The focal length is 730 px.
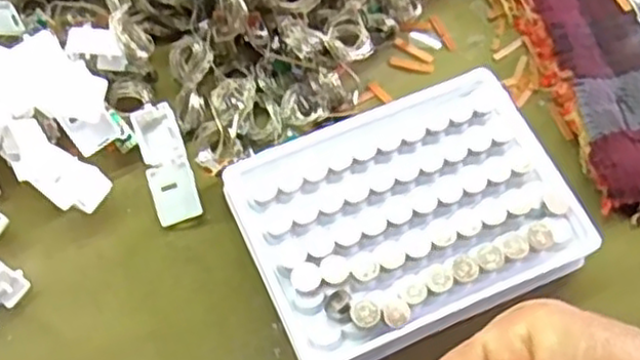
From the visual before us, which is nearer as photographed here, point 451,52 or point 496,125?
point 496,125

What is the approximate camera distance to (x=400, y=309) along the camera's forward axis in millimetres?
279

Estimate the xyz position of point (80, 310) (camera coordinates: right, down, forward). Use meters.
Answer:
(-0.102, 0.056, 0.305)

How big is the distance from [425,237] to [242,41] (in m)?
0.136

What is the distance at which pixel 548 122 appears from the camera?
0.353m

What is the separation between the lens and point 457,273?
285 millimetres

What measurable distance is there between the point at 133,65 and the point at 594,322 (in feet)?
0.749

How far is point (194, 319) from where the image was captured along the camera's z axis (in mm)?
306

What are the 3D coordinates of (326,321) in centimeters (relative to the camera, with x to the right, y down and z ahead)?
(0.2, 5.4, 27.8)

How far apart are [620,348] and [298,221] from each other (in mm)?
130

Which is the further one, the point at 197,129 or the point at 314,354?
the point at 197,129

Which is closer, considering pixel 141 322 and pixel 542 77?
pixel 141 322

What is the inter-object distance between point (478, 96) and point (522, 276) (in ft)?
0.265

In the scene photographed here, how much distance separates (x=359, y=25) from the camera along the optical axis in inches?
13.58

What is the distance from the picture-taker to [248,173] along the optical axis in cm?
30.6

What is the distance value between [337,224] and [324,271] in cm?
2.1

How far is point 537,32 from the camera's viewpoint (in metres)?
0.362

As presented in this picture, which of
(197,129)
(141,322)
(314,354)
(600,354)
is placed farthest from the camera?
(197,129)

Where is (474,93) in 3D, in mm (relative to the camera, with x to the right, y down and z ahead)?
(68, -38, 323)

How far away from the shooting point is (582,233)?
0.300m

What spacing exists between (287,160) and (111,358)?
110 millimetres

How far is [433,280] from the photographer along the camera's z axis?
0.929 feet

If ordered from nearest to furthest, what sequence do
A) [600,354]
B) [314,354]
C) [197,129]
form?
[600,354] → [314,354] → [197,129]
